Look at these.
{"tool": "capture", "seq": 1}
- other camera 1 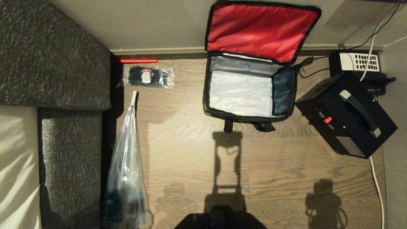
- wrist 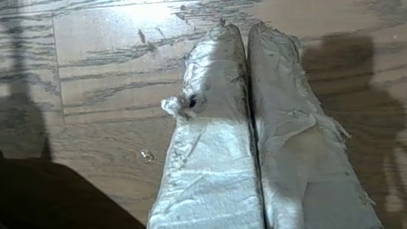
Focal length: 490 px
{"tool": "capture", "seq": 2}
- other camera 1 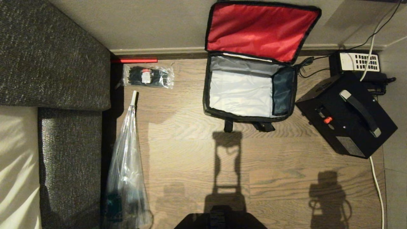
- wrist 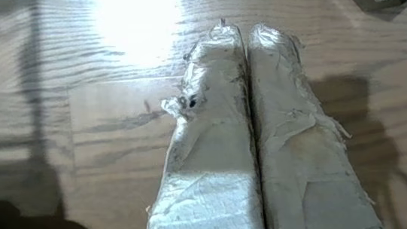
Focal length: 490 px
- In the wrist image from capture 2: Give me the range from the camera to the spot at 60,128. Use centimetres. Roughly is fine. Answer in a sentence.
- Along the camera's viewing axis, the spot at 60,128 is 63 centimetres out.
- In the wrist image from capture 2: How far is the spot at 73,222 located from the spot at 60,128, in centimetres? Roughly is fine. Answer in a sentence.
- distance from the spot at 73,222 to the spot at 60,128 is roughly 13 centimetres
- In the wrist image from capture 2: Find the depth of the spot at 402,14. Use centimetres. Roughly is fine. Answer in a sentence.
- The camera is separated from the spot at 402,14 by 60 centimetres.
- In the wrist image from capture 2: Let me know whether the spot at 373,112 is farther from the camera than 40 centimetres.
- yep
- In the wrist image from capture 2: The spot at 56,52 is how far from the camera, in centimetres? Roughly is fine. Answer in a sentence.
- The depth at the spot at 56,52 is 62 centimetres.
